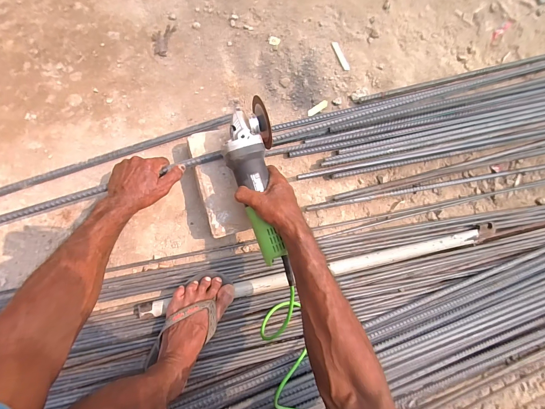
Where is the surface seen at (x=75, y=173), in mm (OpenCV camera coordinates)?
(-412, -64, 577)

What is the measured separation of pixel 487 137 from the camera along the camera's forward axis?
0.726m

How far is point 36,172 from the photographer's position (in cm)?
55.7

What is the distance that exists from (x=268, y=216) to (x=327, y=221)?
266mm

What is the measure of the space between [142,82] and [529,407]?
1.331 metres

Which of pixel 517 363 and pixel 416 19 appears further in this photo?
pixel 517 363

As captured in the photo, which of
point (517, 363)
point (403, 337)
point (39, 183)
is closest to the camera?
point (39, 183)

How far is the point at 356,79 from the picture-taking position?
680 millimetres

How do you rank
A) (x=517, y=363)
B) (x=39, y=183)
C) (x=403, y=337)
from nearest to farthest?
(x=39, y=183), (x=403, y=337), (x=517, y=363)

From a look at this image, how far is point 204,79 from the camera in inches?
24.88

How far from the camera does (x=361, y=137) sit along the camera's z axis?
0.679m

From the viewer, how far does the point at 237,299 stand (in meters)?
0.600

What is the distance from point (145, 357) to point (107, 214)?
318 millimetres

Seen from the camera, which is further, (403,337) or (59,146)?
(403,337)

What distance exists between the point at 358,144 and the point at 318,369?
1.638ft

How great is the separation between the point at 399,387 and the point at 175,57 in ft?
3.079

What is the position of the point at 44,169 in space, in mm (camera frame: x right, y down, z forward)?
(-464, -71, 561)

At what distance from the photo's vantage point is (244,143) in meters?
0.465

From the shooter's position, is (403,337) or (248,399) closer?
(248,399)

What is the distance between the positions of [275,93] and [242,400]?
0.670 meters

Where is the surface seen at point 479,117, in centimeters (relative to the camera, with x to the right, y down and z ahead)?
(51.8, -21.9, 70.8)

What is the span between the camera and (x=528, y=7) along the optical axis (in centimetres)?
72.4

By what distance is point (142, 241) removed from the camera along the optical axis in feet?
1.918
